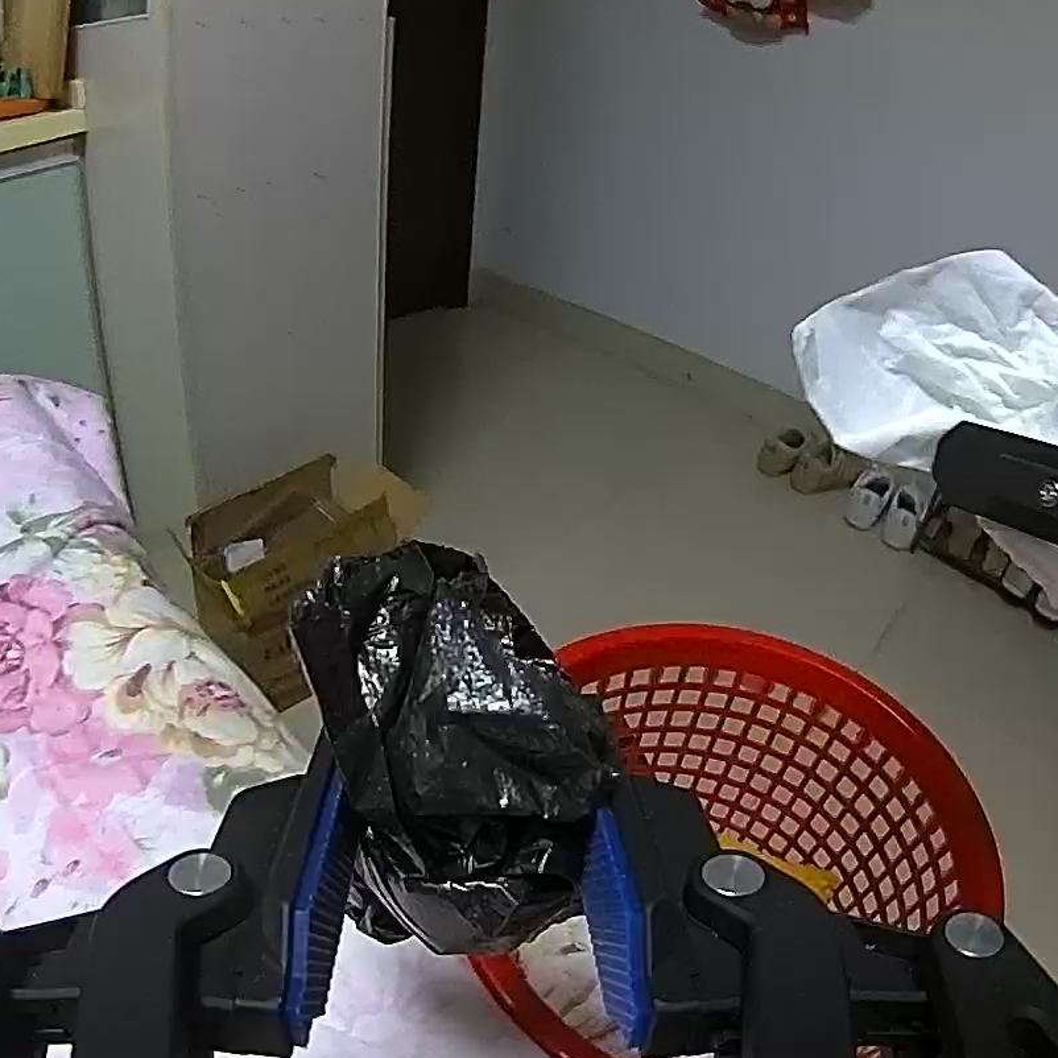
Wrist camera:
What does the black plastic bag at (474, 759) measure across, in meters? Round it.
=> Maybe 0.03 meters.
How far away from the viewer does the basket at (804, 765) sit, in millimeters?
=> Looks like 323 millimeters.
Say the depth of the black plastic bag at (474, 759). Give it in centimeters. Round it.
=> That's 9 centimeters.
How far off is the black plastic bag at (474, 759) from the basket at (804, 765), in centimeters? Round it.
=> Estimated: 29 centimeters.
